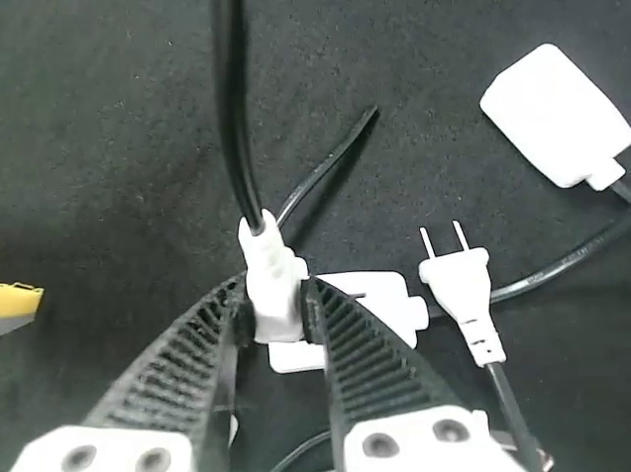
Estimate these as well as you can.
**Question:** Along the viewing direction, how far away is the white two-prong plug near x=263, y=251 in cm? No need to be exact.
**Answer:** Approx. 12 cm

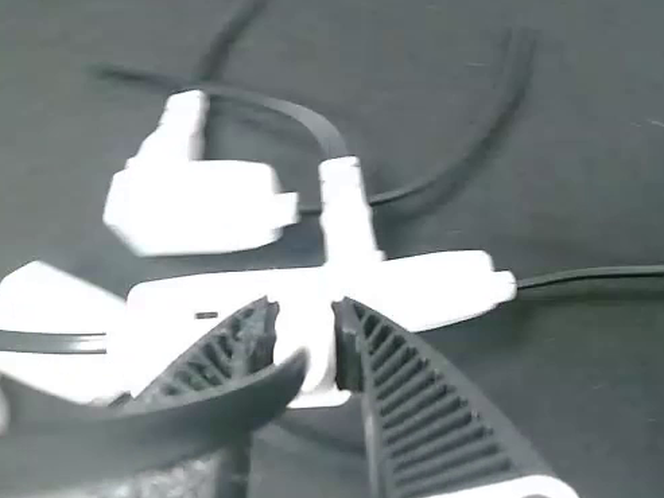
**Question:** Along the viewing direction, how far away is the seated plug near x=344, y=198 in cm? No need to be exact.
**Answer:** Approx. 20 cm

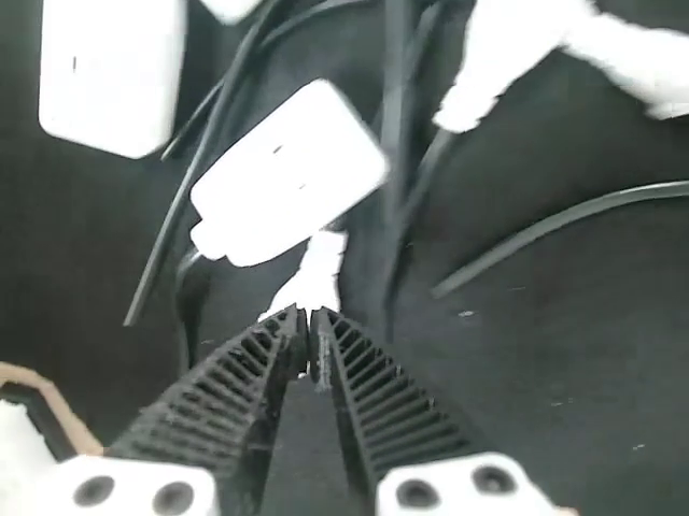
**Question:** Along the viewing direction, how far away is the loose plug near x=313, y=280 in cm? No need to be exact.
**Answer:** Approx. 16 cm

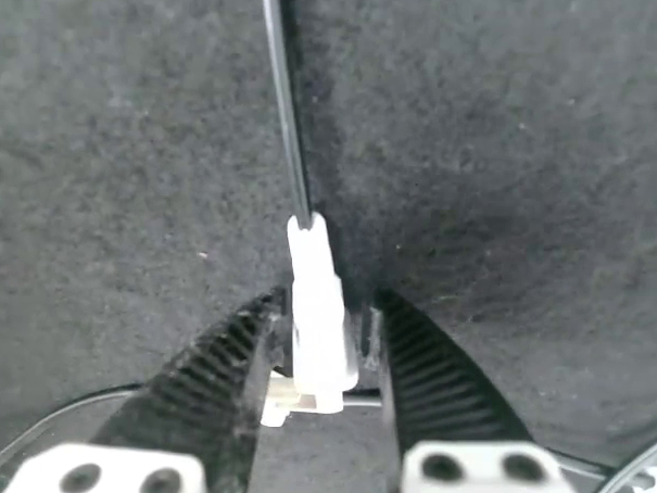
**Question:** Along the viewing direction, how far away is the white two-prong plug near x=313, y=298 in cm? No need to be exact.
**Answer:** Approx. 11 cm

